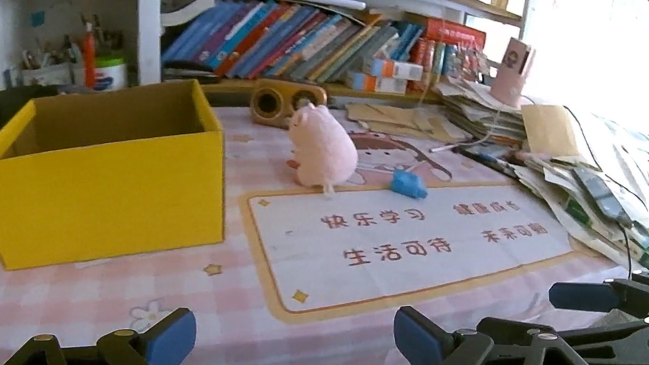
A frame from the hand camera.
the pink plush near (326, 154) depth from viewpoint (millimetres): 442
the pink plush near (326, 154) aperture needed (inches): 4.1
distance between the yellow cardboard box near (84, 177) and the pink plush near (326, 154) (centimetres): 27.7
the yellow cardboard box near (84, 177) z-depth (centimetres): 27.0
